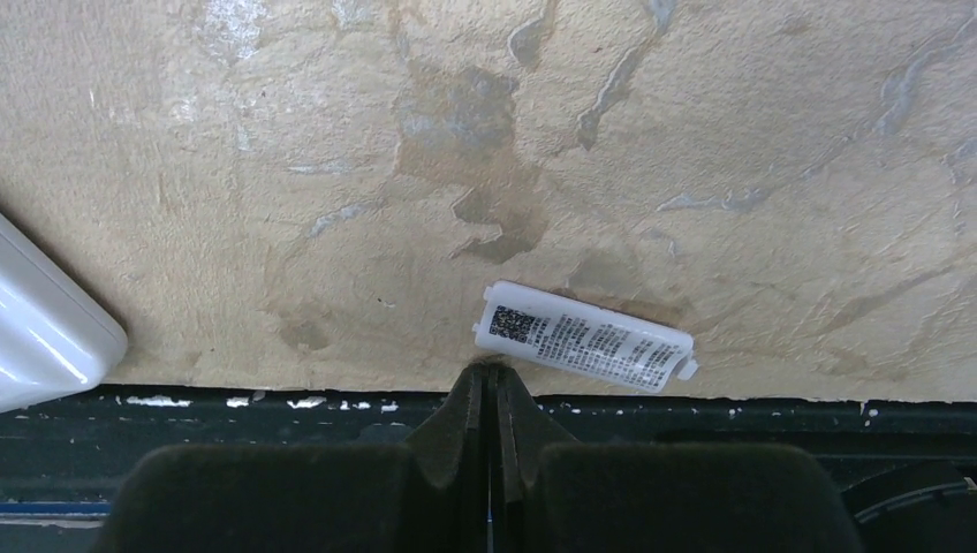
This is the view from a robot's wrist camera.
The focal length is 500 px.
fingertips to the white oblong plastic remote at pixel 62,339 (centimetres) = 10.7
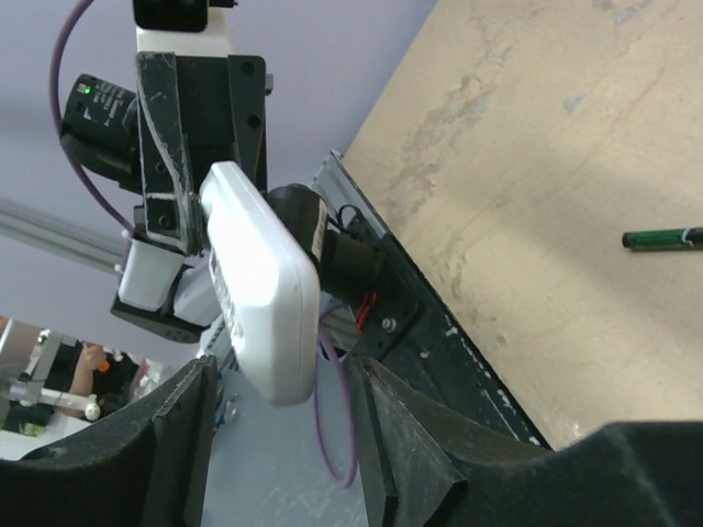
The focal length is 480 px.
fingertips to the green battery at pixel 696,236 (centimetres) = 23.6
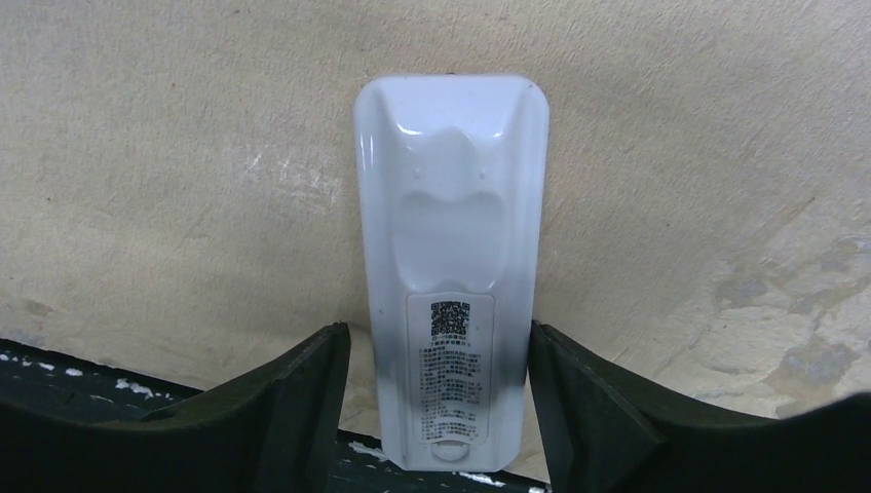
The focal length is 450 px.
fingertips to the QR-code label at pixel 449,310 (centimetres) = 2.6
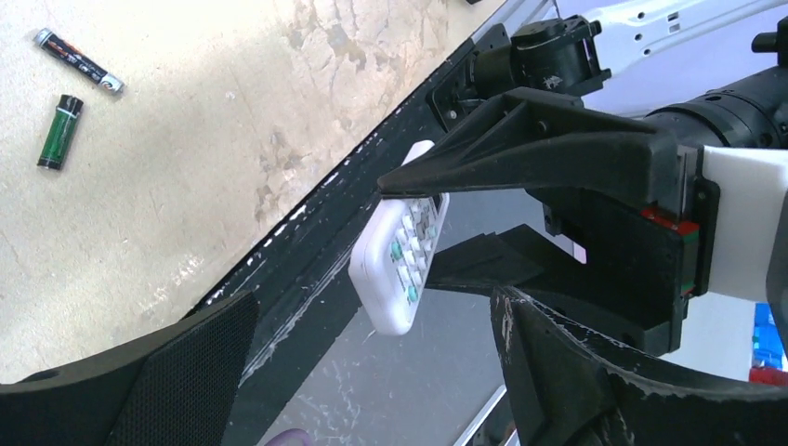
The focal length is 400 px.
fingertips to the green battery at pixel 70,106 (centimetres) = 21.2
